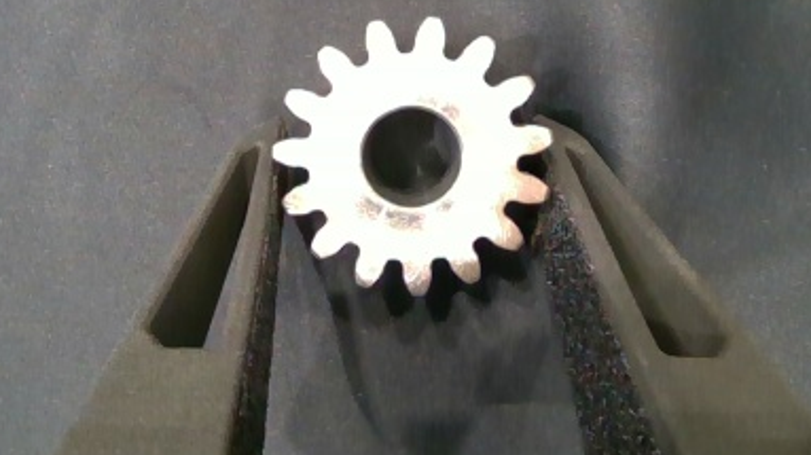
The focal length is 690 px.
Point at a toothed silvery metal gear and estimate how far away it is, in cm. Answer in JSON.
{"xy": [413, 149], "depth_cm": 12.1}
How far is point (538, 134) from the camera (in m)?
0.108
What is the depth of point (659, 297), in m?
0.086
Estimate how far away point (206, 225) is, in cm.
9.5
